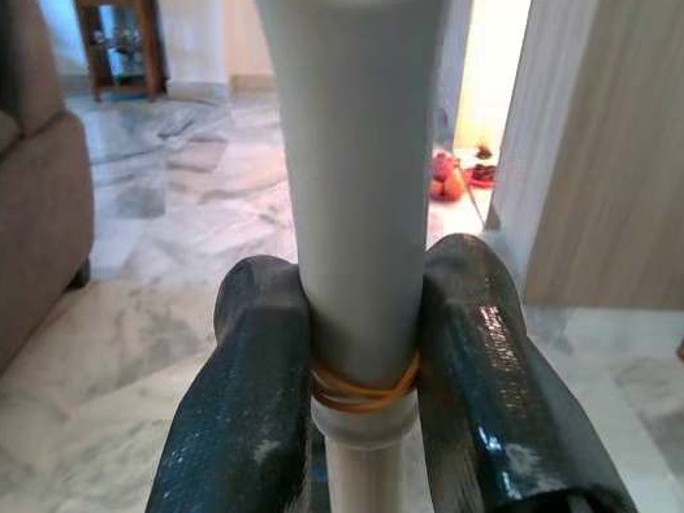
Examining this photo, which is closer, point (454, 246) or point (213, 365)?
point (213, 365)

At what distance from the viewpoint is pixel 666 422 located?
3.407ft

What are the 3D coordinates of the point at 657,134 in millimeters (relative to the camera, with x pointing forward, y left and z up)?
(1075, -631, 245)

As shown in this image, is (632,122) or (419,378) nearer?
(419,378)

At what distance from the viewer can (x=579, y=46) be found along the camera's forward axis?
1.043 m

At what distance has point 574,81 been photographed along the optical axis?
3.478ft

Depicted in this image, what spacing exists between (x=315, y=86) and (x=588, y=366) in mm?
1250

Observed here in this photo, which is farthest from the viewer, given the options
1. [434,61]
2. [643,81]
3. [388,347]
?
[643,81]

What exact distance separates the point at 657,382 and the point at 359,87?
4.199 ft

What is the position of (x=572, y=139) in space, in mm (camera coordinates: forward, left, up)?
(1100, -474, 242)

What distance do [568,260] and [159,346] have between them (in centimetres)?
97.2

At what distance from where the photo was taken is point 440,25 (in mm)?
63

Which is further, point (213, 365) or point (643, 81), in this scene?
point (643, 81)

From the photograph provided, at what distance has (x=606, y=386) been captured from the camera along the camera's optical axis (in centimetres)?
111.5

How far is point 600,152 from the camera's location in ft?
3.625

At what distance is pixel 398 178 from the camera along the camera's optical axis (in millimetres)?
69

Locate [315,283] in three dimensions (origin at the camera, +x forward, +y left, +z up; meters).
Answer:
(0.080, 0.004, -0.004)

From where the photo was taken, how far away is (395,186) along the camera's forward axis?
0.070 meters

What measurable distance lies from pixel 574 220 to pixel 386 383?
48.26 inches

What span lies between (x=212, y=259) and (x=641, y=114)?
1.098 m

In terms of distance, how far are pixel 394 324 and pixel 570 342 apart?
1.270 meters

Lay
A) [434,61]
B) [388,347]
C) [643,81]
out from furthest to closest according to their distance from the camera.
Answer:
[643,81]
[388,347]
[434,61]

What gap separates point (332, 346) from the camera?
85mm
